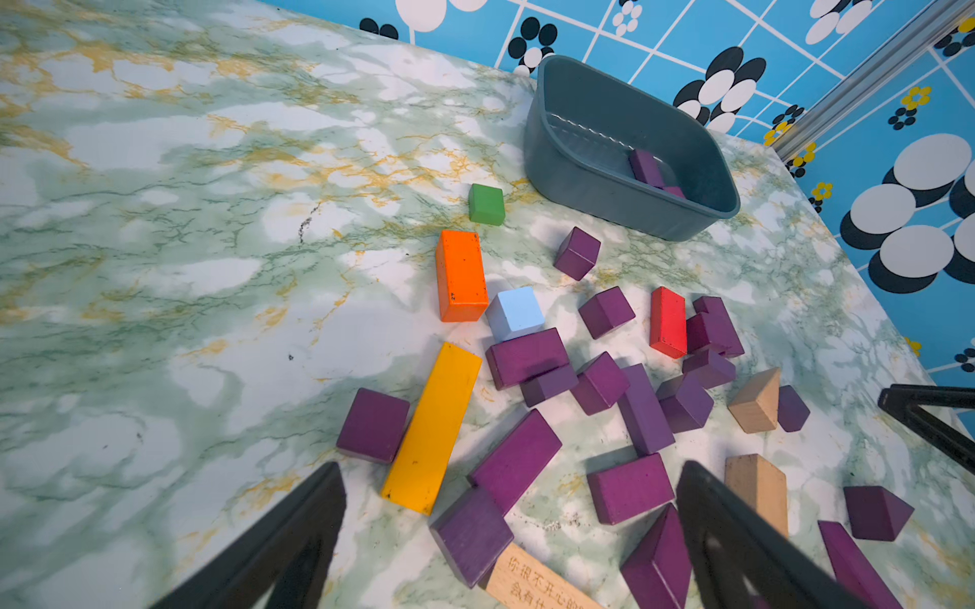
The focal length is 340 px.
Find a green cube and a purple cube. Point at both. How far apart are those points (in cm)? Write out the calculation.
Green cube: at (485, 199), depth ≈ 30.9 cm
Purple cube: at (374, 428), depth ≈ 18.2 cm
Difference across the image ≈ 15.4 cm
Depth difference = 30.9 − 18.2 = 12.7 cm
Distance = √(difference across the image² + depth difference²) = √(15.4² + 12.7²) = 20.0 cm
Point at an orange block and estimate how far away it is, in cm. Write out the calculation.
Pixel: (462, 286)
Edge pixels: (457, 231), (465, 321)
Size in pixels = √((465 − 457)² + (321 − 231)²) = 90 px
True size ≈ 6.4 cm
Distance = focal length × true size ÷ size in pixels = 340 × 6.4 ÷ 90 = 24.2 cm
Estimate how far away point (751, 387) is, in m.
0.325
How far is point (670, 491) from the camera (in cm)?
24.6
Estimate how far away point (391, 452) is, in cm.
18.0
